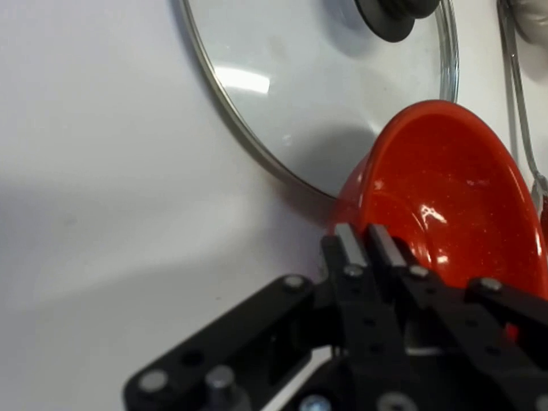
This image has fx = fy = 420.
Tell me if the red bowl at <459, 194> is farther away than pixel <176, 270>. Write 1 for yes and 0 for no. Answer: 1
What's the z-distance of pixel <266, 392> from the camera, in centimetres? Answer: 10.9
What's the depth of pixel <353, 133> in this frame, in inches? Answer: 10.5
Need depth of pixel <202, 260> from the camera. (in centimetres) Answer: 19.5
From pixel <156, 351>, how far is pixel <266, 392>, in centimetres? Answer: 8.6
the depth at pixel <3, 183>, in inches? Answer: 5.9
